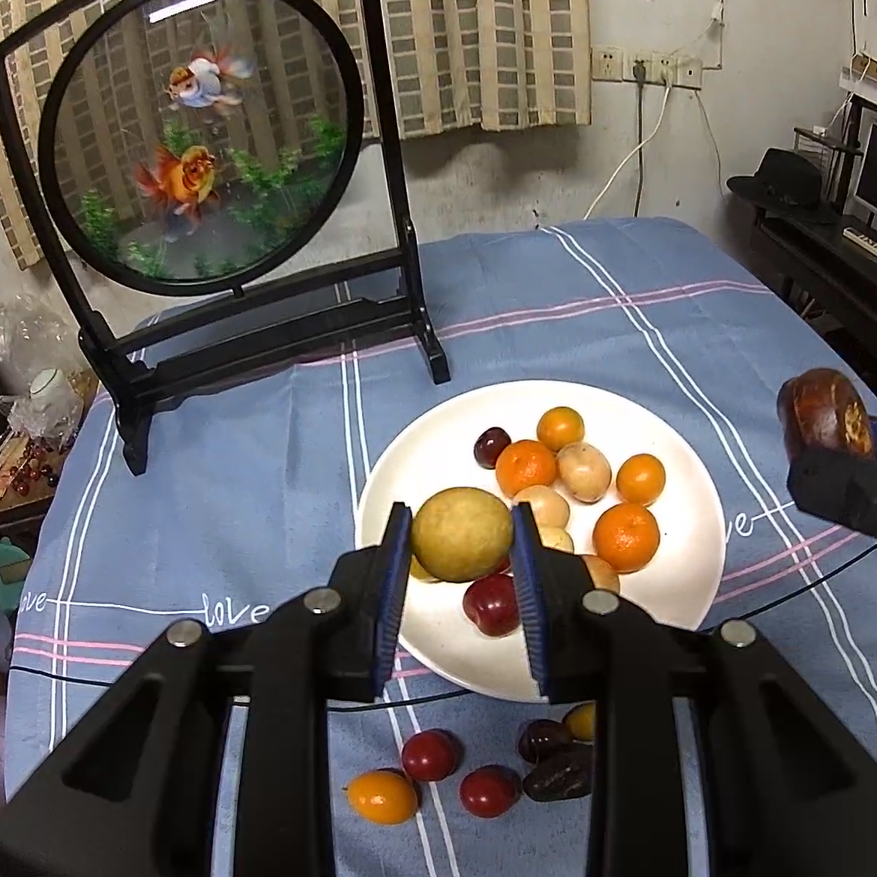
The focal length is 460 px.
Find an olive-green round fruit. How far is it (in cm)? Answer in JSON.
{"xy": [465, 525], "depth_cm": 10.6}
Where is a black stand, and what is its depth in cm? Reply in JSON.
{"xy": [144, 390], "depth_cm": 42.3}
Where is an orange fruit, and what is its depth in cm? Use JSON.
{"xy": [627, 528], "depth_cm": 26.9}
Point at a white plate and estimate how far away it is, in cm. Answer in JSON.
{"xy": [427, 460], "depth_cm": 35.6}
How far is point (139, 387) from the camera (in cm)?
41.8
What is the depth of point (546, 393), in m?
0.382
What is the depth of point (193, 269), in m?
0.367
